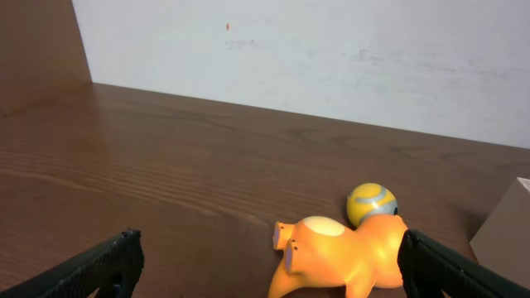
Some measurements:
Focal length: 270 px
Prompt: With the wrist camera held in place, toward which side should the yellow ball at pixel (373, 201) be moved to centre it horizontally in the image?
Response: left

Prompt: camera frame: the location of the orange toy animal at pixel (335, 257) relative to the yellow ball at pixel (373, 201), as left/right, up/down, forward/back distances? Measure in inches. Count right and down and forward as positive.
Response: -2.4, 1.2, -3.1

